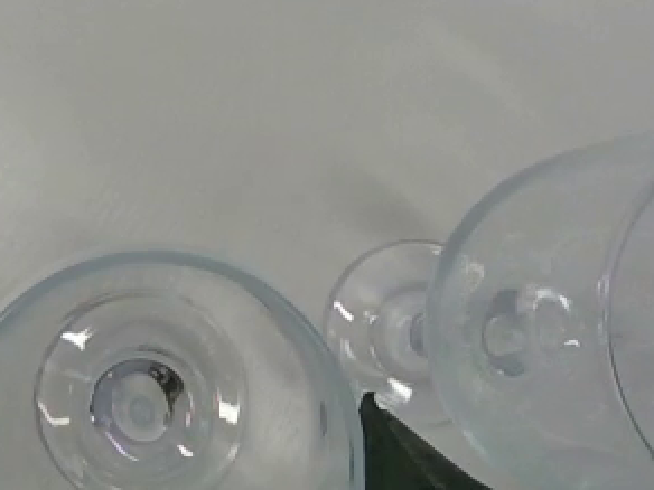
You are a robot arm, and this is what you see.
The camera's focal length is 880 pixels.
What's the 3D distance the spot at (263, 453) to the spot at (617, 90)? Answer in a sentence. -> The distance is about 10.0 inches.
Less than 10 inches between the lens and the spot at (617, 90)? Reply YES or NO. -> NO
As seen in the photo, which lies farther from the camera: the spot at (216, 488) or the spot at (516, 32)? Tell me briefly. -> Looks like the spot at (516, 32).
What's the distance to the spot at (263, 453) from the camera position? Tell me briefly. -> Estimated at 6.1 inches.
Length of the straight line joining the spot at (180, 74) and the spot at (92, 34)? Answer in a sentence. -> That's roughly 1.4 inches.
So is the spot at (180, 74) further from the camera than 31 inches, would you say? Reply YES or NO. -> NO
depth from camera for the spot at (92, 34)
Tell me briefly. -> Looks like 12.7 inches.
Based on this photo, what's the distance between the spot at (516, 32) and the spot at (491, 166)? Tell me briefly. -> roughly 2.1 inches
